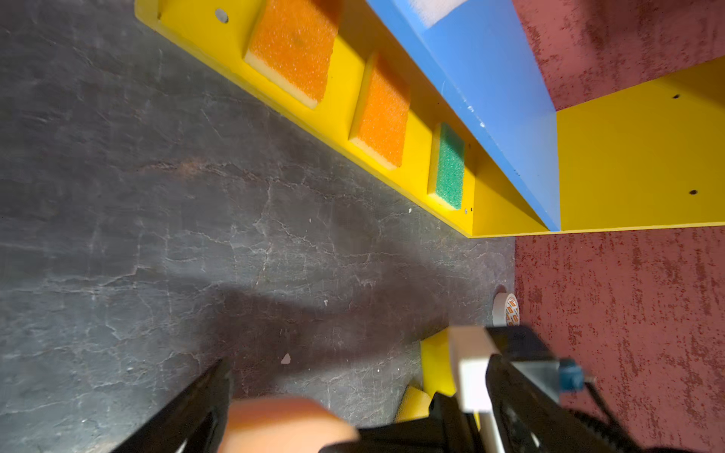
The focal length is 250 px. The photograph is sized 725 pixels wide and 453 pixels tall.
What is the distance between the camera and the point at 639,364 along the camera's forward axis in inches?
19.86

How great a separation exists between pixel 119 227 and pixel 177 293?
0.173 ft

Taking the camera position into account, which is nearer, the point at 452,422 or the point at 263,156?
the point at 452,422

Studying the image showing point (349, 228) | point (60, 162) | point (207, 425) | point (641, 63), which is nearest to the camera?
point (207, 425)

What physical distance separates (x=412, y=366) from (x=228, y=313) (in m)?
0.26

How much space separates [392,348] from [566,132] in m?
0.42

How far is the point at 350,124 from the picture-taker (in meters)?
0.29

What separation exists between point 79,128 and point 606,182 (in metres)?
0.56

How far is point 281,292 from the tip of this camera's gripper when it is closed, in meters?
0.15

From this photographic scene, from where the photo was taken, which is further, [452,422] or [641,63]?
[641,63]

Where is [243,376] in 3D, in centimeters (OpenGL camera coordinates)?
(-9.3, -11.3, -20.4)

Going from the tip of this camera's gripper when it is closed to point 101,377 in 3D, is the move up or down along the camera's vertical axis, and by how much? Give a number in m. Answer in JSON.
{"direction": "down", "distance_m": 0.034}

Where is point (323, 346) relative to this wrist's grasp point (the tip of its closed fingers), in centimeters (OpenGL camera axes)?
(-3.6, -6.3, -16.2)

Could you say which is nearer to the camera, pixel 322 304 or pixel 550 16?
pixel 322 304

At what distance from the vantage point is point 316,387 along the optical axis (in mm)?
247

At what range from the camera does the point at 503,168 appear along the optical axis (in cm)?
25.7

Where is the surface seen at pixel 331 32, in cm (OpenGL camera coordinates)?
(-2.8, 17.9, -25.3)

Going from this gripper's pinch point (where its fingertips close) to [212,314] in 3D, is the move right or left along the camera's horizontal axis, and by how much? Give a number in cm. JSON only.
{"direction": "left", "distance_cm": 11.1}

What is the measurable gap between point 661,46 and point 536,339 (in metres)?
0.57

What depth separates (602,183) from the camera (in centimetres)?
36.3

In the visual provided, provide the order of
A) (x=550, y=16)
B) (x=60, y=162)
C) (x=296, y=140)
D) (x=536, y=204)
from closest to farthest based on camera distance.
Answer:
(x=60, y=162) → (x=296, y=140) → (x=536, y=204) → (x=550, y=16)

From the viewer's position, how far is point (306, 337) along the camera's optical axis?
0.802 ft

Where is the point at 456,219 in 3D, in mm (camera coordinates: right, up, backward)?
(168, 9, -443)

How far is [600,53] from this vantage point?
0.43m

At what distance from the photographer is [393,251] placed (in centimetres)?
34.0

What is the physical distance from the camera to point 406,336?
34.5cm

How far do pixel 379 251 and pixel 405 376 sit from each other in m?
0.16
